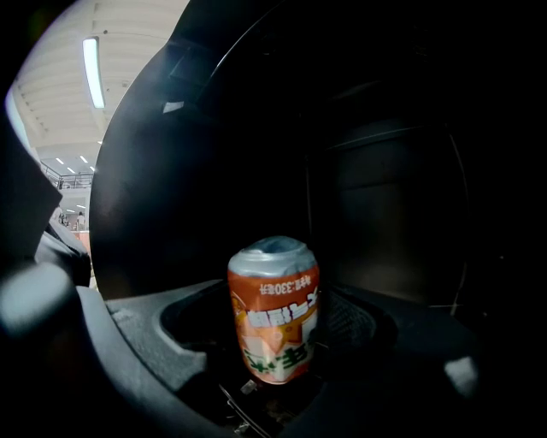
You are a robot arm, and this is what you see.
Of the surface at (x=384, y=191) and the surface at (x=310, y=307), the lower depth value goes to the surface at (x=310, y=307).
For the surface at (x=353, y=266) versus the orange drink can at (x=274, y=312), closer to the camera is the orange drink can at (x=274, y=312).
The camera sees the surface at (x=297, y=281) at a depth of 0.065 m.
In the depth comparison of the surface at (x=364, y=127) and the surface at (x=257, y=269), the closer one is the surface at (x=257, y=269).
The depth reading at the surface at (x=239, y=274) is 0.066 m.
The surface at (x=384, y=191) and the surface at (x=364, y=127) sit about 0.124 m from each other.
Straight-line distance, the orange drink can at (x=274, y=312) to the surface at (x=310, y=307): 0.023 m.
